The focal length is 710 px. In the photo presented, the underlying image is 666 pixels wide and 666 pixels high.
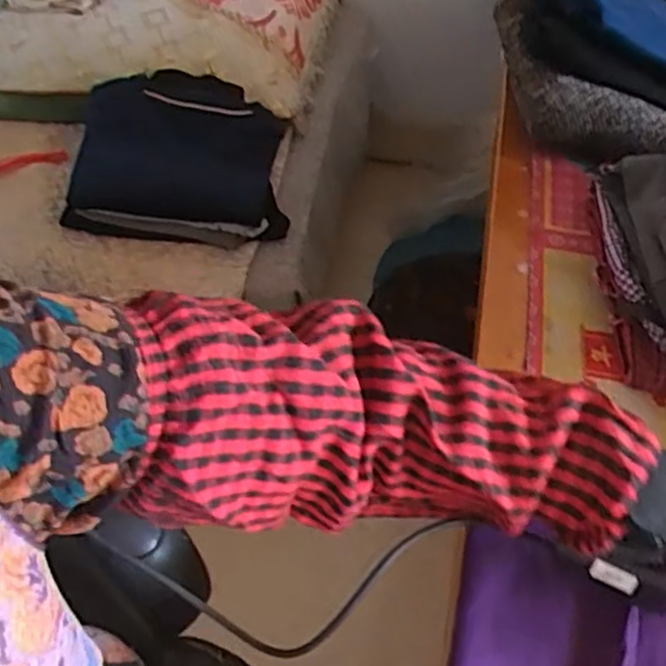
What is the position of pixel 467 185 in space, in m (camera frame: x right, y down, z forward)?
(0.252, -0.277, 1.332)

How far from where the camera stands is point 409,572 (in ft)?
3.291

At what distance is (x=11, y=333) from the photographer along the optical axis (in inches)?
9.97

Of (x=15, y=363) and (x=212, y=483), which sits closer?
(x=15, y=363)

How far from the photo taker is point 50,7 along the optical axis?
1.004 m

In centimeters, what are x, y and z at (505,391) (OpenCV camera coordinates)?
(9.6, 3.3, 39.8)

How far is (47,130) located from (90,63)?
122mm

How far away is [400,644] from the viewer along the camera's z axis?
40.42 inches

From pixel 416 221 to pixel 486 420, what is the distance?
1.049m

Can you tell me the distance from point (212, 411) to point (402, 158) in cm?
121.5

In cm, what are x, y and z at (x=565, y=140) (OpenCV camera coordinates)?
(23.1, -19.1, 70.7)

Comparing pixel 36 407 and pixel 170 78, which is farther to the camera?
pixel 170 78

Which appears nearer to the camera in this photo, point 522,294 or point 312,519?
point 312,519

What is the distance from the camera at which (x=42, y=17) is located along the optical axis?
100.7cm

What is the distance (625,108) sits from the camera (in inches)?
27.12

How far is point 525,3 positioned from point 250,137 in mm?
384

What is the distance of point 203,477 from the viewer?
311 mm

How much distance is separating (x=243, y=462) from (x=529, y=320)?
1.165 feet

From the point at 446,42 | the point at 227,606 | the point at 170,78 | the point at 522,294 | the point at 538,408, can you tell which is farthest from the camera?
the point at 446,42

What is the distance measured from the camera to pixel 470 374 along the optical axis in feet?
1.296

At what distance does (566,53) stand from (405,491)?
482 mm

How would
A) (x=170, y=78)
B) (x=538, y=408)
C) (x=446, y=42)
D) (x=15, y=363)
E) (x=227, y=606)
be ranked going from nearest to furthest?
1. (x=15, y=363)
2. (x=538, y=408)
3. (x=170, y=78)
4. (x=227, y=606)
5. (x=446, y=42)

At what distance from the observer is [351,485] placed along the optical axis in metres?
0.371
